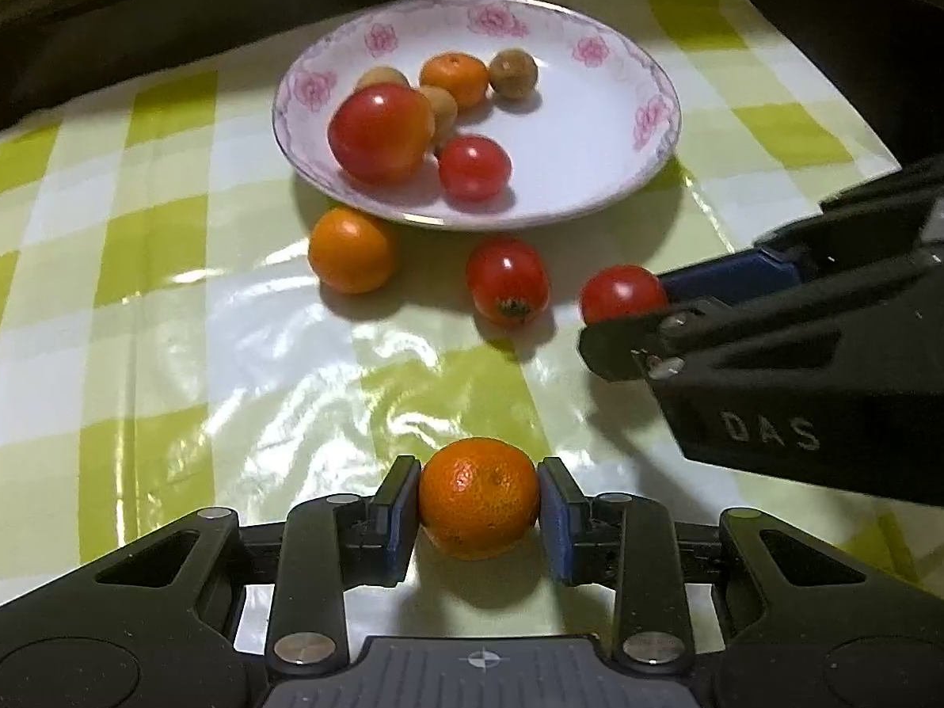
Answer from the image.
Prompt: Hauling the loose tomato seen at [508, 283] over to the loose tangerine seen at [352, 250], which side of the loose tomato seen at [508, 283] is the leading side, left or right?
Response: left

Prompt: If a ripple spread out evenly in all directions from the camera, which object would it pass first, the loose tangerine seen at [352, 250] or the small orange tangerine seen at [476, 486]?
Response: the small orange tangerine

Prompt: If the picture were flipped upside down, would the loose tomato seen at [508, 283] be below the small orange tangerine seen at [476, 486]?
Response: yes

